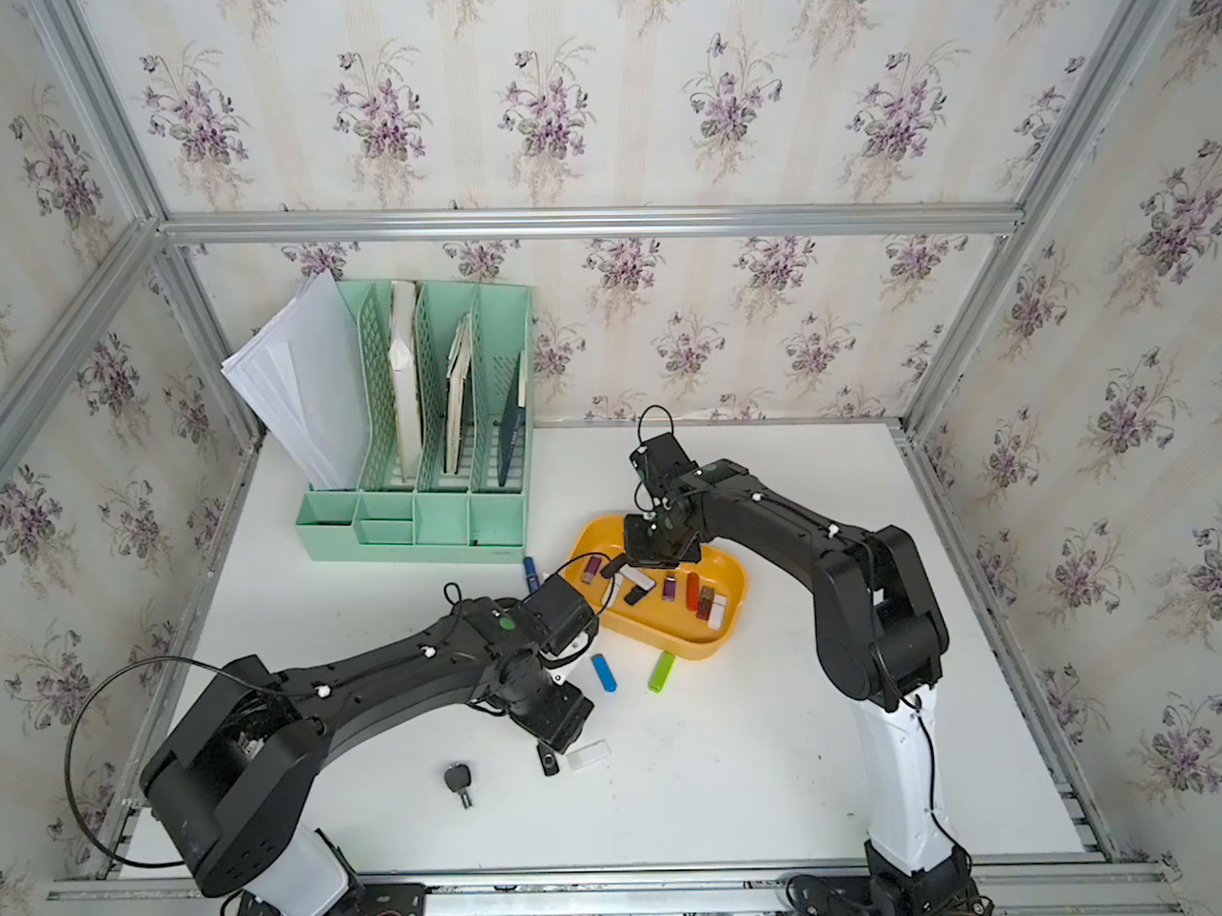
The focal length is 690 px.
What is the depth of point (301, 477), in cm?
101.7
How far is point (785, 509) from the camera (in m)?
0.669
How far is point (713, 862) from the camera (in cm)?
78.7
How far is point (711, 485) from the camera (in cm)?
73.7
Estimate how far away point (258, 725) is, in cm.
48.1
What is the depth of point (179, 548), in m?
1.036
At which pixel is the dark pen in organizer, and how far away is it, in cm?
(502, 470), 112.2 cm
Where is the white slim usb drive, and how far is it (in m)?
(645, 739), 0.882 m
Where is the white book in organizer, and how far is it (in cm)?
(409, 456), 107.5 cm
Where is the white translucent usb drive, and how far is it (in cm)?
(591, 751), 86.7 cm
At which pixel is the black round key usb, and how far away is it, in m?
(456, 778), 0.815 m
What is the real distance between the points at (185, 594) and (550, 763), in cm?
62.2
